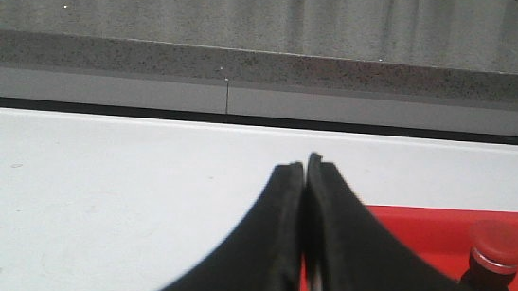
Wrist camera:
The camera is 268 millimetres above the work surface.
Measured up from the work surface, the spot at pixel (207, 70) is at 66 millimetres.
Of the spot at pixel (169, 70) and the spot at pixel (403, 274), the spot at pixel (403, 274) is higher.
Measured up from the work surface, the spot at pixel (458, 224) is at 26 millimetres.
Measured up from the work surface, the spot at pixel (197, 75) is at 59 millimetres.
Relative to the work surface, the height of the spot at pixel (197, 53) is 86 millimetres.
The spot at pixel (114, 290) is 0 millimetres above the work surface.
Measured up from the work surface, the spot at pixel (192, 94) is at 31 millimetres.
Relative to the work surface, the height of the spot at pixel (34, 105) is 0 millimetres.
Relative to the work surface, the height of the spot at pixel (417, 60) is 95 millimetres.
